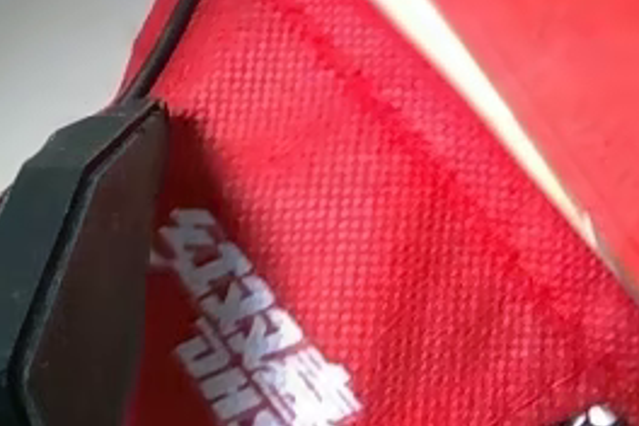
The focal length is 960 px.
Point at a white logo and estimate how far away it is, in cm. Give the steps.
Position in the image: (250, 337)
Endpoints: (192, 378), (276, 305)
Size in pixels = √((276 - 192)² + (378 - 305)²) = 111 px
True size ≈ 1.4 cm
Depth = focal length × true size / size in pixels = 960 × 1.4 / 111 = 12.1 cm
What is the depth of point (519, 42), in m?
0.132
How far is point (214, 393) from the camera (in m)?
0.123
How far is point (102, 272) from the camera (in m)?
0.097
